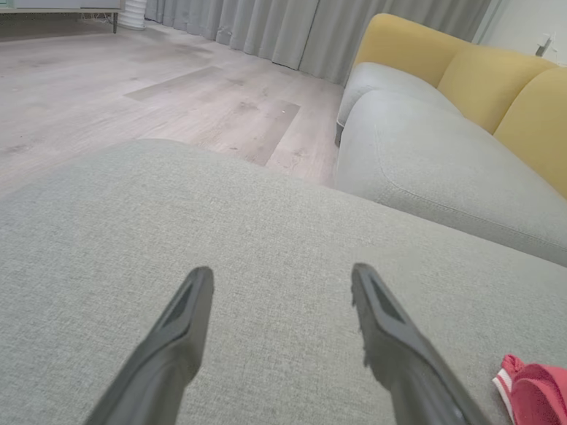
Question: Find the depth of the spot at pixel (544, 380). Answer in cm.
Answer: approx. 19.4 cm

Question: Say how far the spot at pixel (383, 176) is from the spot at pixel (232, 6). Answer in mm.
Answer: approx. 3491 mm

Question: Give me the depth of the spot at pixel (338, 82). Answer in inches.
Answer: approx. 146.0 in

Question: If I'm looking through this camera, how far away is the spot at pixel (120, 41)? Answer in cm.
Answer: approx. 256.4 cm

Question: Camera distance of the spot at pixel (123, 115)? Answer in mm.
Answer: approx. 1451 mm

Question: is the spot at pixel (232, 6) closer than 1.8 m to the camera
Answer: nope

